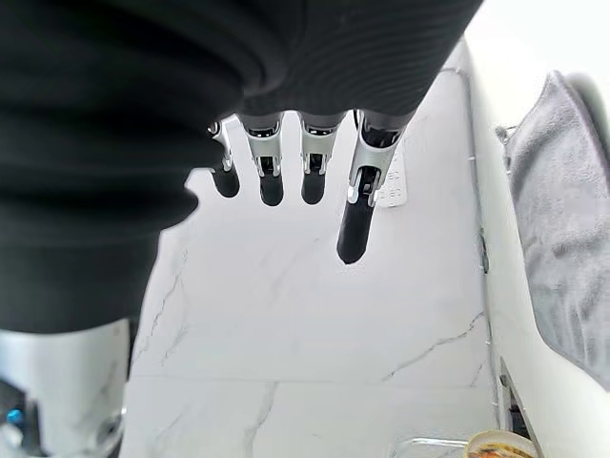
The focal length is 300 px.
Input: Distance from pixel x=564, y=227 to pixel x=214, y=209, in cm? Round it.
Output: Around 86 cm.
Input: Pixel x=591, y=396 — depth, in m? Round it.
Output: Maybe 0.27 m.
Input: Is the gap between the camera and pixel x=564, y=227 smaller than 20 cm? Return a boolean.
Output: false
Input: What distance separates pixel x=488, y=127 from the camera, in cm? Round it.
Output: Approximately 59 cm.
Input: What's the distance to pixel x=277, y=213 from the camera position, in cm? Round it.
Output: Roughly 90 cm.
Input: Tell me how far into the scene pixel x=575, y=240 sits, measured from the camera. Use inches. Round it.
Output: About 11 in.
